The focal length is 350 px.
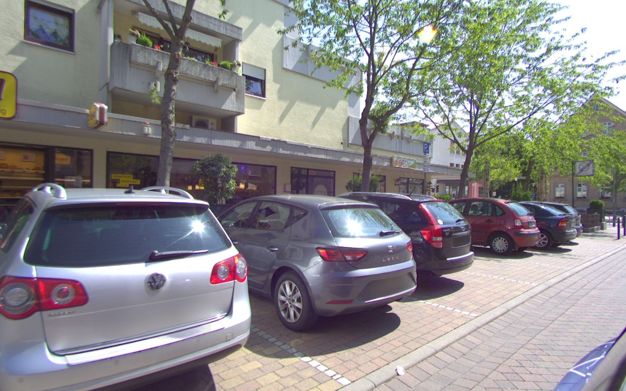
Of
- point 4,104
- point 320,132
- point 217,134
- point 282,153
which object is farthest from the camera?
point 320,132

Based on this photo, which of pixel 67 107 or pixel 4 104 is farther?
pixel 67 107

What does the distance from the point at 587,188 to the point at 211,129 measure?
62.5 metres

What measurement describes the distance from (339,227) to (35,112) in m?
8.26

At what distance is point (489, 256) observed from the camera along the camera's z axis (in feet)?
29.6

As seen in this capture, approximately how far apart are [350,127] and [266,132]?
5.32m

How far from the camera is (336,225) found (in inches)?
163

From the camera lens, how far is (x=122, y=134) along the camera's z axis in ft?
31.6

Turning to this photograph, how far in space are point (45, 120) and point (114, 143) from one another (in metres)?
2.85

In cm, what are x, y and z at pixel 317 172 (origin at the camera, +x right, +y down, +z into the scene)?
(24, -127, 1973)

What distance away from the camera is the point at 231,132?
37.4ft

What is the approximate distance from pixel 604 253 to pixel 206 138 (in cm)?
1211

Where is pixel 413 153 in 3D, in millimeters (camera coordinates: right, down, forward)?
(6306, -2554, 22372)

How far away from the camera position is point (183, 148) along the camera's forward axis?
40.5 ft

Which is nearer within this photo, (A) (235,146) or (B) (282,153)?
(A) (235,146)

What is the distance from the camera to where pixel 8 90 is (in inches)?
293

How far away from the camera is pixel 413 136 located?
2183cm

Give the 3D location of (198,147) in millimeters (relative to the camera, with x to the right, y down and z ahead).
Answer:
(-4035, -1627, 12149)

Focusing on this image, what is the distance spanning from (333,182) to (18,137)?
1251 cm

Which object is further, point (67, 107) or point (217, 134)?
point (217, 134)

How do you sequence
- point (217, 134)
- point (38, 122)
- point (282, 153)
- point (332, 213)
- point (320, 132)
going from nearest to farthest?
point (332, 213) < point (38, 122) < point (217, 134) < point (282, 153) < point (320, 132)

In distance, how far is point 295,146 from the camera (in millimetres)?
13245

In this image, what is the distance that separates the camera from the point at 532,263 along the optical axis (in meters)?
8.18
